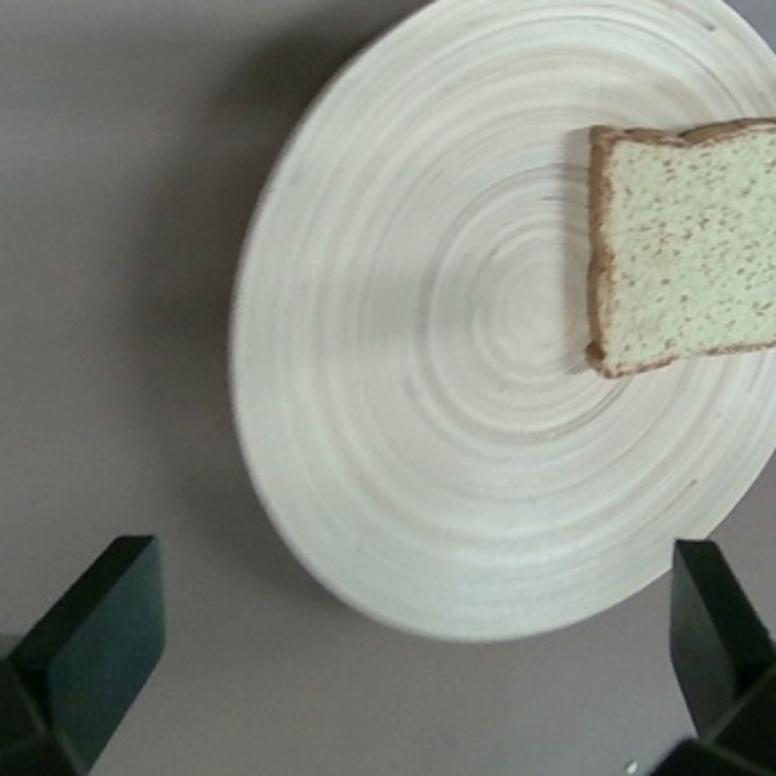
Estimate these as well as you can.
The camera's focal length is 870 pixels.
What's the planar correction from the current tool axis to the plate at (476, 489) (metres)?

Right: 0.012 metres and down: 0.063 metres.

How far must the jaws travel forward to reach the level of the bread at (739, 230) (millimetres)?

243 millimetres.

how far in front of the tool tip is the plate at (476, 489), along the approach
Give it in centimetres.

23.3 centimetres.

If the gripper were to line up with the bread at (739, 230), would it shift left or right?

Right.

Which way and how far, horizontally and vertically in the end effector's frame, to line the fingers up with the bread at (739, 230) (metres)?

Right: 0.134 metres and up: 0.057 metres.

